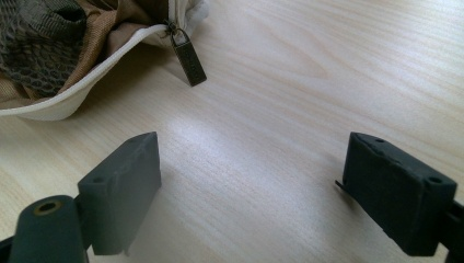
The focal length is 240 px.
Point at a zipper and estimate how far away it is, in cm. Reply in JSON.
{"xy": [184, 49], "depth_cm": 12.5}
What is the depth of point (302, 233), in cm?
9.8
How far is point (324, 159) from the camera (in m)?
0.11
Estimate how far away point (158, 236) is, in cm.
9.7
